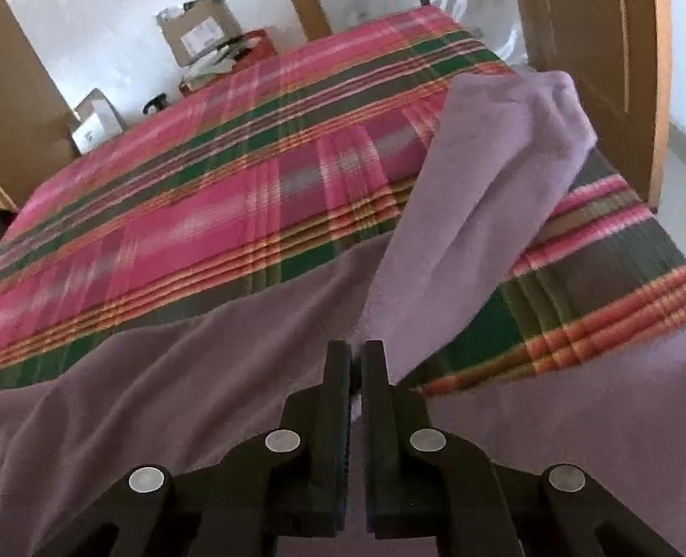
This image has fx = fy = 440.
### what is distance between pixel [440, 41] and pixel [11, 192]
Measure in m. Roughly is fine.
About 1.28 meters.

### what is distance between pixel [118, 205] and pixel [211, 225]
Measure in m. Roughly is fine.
About 0.19 meters.

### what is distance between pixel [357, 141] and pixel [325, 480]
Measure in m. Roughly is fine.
About 0.31 meters.

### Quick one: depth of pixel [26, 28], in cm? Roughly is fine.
I'd estimate 112 centimeters.

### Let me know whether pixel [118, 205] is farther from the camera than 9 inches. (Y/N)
Y

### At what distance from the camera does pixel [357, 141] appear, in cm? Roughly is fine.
Roughly 34 centimeters.

